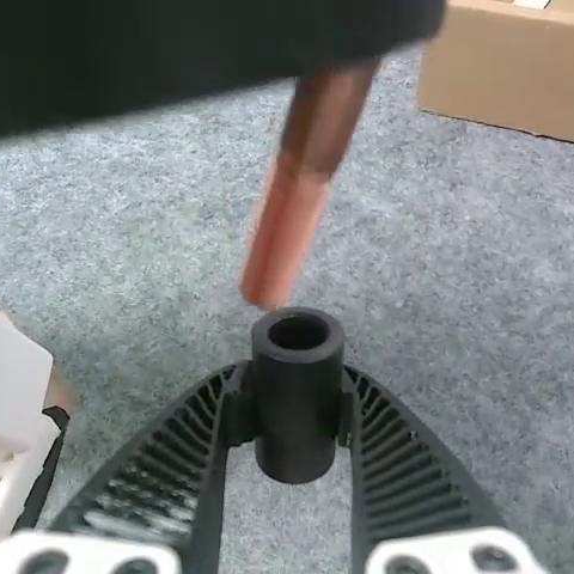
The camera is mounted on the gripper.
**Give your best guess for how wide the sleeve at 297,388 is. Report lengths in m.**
0.019 metres, roughly.

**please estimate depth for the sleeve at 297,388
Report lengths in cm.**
Close to 10.8 centimetres.

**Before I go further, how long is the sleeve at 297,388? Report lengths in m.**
About 0.040 metres, I think.

